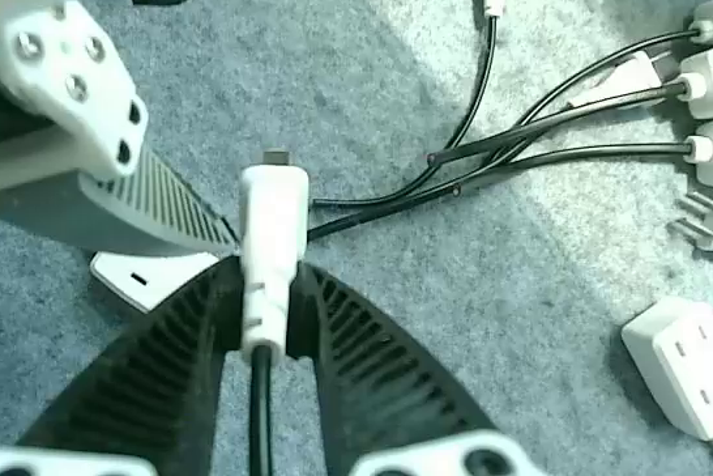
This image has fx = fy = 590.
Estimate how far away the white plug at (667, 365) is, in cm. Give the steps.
True size: about 4.8 cm
Endpoints: (667, 297), (667, 417)
Size in pixels = 417 - 297 = 120 px
Depth = focal length * true size / size in pixels = 590 * 4.8 / 120 = 23.6 cm
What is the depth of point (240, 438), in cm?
22.2
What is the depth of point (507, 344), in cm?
24.0
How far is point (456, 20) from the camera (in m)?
0.260
